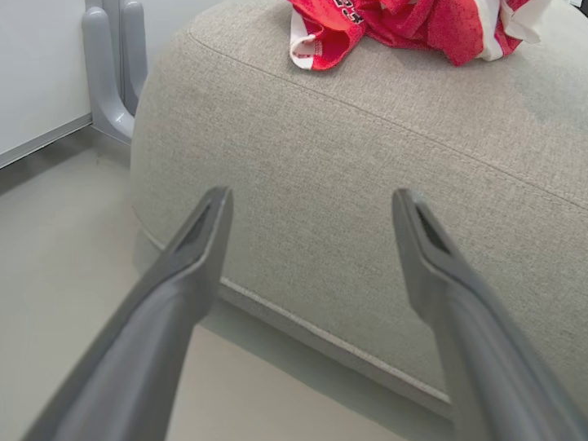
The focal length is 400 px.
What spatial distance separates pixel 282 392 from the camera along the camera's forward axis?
454mm

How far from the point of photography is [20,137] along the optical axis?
504 millimetres

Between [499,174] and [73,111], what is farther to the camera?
[73,111]

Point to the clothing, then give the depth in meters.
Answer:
(399,13), 0.289 meters

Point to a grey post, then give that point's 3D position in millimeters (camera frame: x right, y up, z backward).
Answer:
[103, 62], at (-268, 224, -545)

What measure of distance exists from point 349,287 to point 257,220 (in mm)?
93

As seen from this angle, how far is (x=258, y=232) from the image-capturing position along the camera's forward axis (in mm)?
338

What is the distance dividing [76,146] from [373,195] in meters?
0.555

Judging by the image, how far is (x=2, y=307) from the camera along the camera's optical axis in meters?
0.444

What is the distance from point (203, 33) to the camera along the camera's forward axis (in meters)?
0.317

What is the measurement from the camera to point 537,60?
1.157ft

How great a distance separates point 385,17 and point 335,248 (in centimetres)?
18.5

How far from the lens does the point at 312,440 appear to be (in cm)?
42.9

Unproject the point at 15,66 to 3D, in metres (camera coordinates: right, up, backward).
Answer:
(-0.326, 0.180, -0.449)

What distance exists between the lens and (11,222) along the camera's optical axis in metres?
0.519

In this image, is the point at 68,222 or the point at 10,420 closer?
the point at 10,420

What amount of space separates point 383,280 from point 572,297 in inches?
4.98

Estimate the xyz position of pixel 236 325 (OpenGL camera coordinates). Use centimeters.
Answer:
(-6.7, -12.5, -49.5)

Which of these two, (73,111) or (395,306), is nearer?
(395,306)
